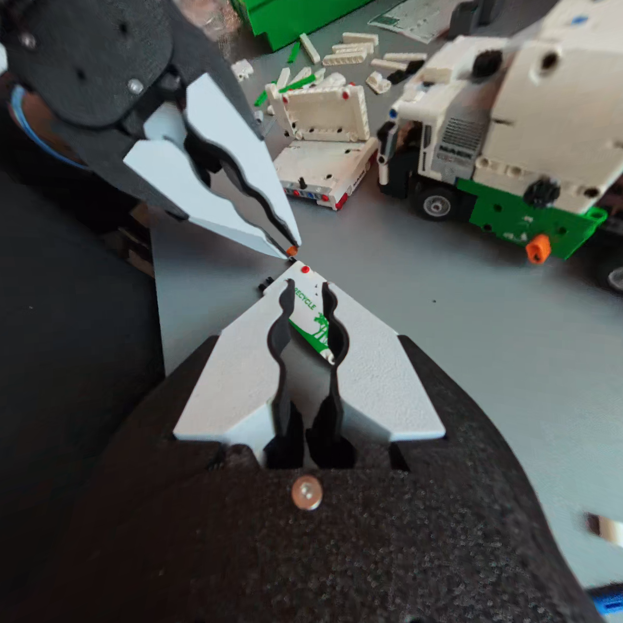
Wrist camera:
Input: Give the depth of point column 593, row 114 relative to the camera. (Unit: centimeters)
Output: 10cm or so.
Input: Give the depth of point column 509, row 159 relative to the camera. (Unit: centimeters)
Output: 13cm or so.
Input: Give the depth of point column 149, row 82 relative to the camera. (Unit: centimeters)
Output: 13cm or so.
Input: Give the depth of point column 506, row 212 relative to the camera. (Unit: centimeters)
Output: 15cm or so.
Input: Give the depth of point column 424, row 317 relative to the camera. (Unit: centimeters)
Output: 17cm or so.
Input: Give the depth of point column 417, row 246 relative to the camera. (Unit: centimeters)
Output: 19cm or so.
